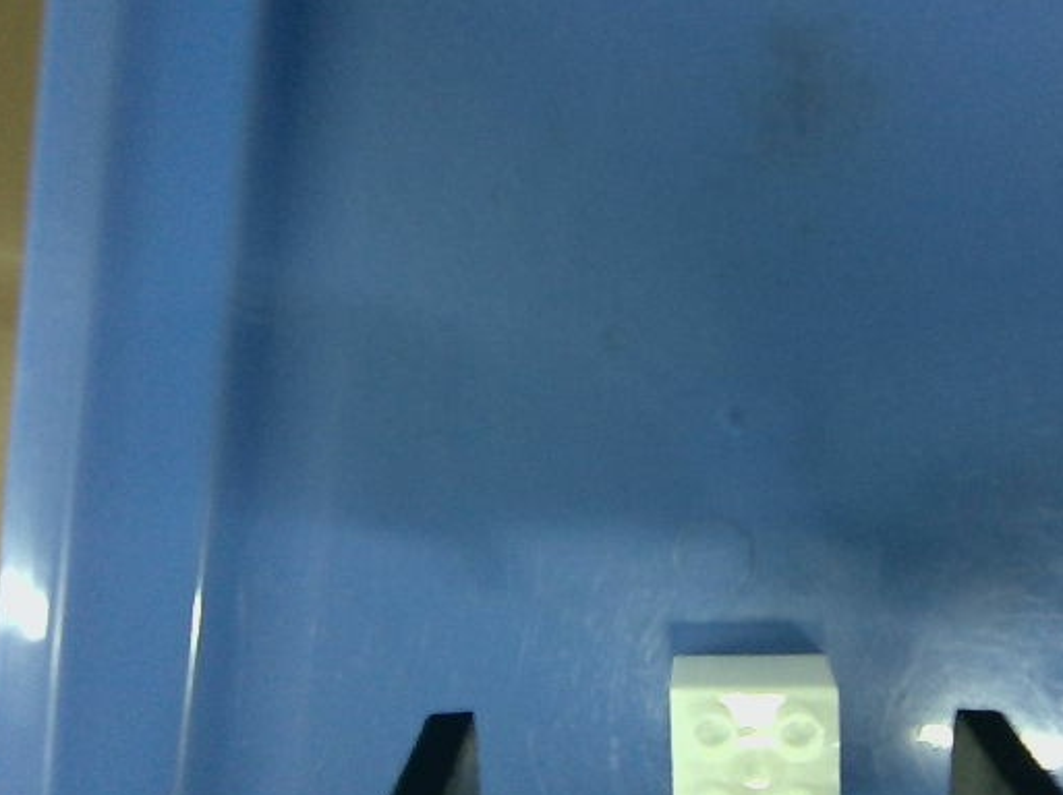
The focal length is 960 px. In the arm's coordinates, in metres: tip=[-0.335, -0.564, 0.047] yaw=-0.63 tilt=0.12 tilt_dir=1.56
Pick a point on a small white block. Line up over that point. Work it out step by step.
Small white block: at (755, 750)
Where the gripper would land: (720, 688)
Error right in the image ≈ 0.006 m
Error up in the image ≈ -0.012 m
Image right, in the arm's axes = (cos(yaw), sin(yaw)) = (cos(-0.63), sin(-0.63)) = (0.808, -0.589)
Image up, in the arm's axes = (-sin(yaw), cos(yaw)) = (0.589, 0.808)
Move = error right * image right + error up * image up = 0.006 * (0.808, -0.589) + (-0.012) * (0.589, 0.808) = (-0.002, -0.013) m
Goal = tip + move = (-0.335, -0.564) + (-0.002, -0.013) = (-0.337, -0.577) m
Length of the move = sqrt((-0.002)^2 + (-0.013)^2) = 0.013 m
Lined up before the move (within 0.02 m)? 0.013 < 0.02, so yes
